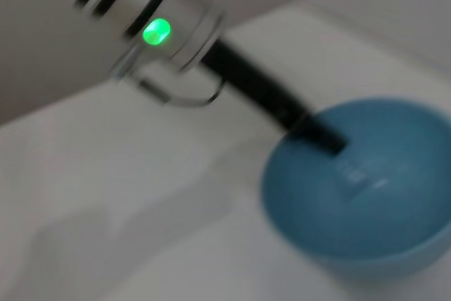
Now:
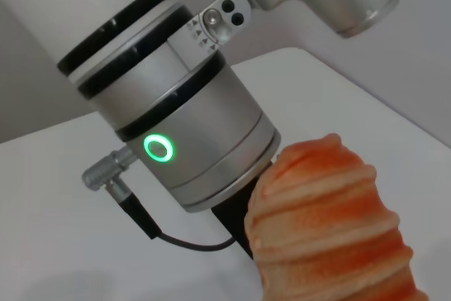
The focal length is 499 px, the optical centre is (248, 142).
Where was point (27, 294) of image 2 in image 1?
[86, 217]
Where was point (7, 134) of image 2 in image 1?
[52, 97]
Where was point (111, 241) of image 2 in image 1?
[154, 169]
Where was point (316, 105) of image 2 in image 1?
[333, 35]
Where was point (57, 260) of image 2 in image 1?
[109, 188]
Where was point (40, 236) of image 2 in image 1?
[91, 170]
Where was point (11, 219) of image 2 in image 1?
[66, 159]
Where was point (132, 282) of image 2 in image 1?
[175, 200]
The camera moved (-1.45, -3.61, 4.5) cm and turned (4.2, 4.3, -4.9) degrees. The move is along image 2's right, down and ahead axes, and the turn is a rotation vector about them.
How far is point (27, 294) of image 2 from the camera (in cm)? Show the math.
Match in image 1: (86, 217)
Lens distortion: small
Corrected for the turn = (86, 217) rotated by (-4.2, -4.3, 4.9) degrees = (33, 241)
Parallax in y = 241 - 294 = -53 px
Pixels from centre = 241 - 142 = 99 px
Depth = (focal length * move down - pixels from centre * move ahead) / parallax = (499 * (-3.61) - 99 * 4.5) / (-53) = (-1801.39 - 445.5) / (-53) = -2246.89 / (-53) = 42.4 cm
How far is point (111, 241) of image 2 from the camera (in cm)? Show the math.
Match in image 1: (154, 169)
Lens distortion: small
Corrected for the turn = (154, 169) rotated by (-4.2, -4.3, 4.9) degrees = (110, 197)
Parallax in y = 197 - 241 = -44 px
Pixels from centre = 197 - 142 = 55 px
Depth = (focal length * move down - pixels from centre * move ahead) / parallax = (499 * (-3.61) - 55 * 4.5) / (-44) = (-1801.39 - 247.5) / (-44) = -2048.89 / (-44) = 46.6 cm
